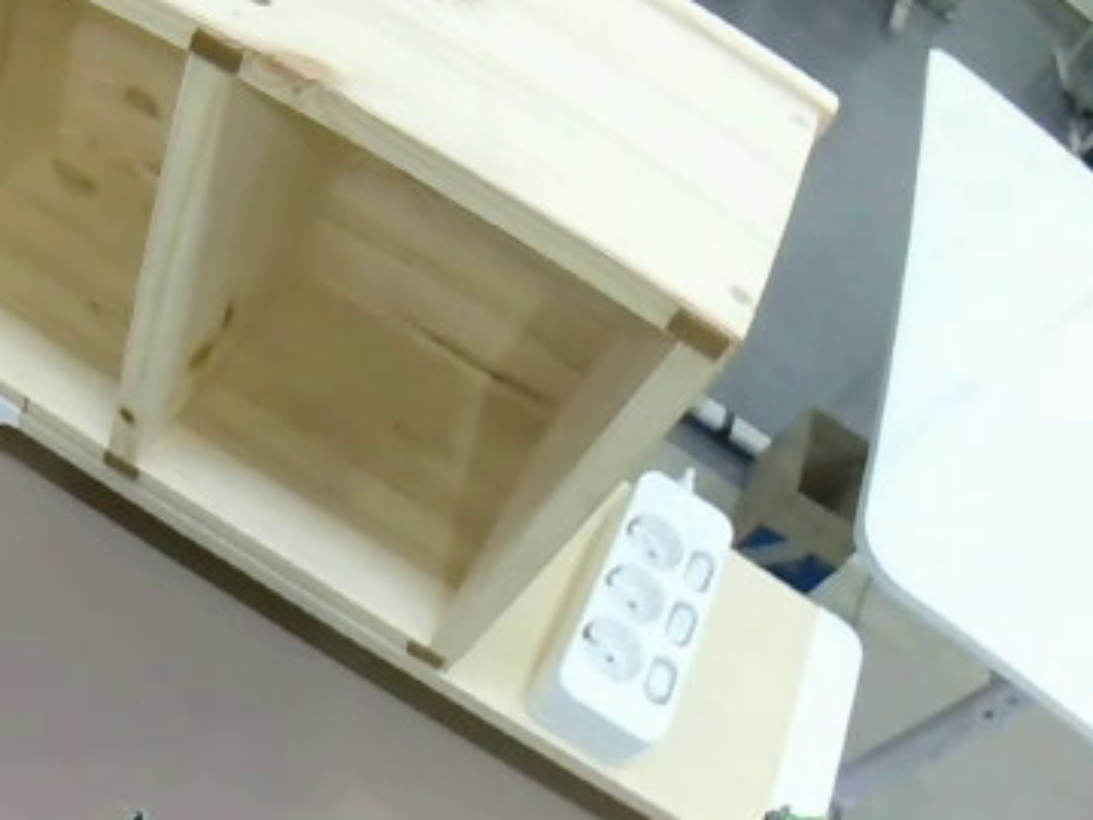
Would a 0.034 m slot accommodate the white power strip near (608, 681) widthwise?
no
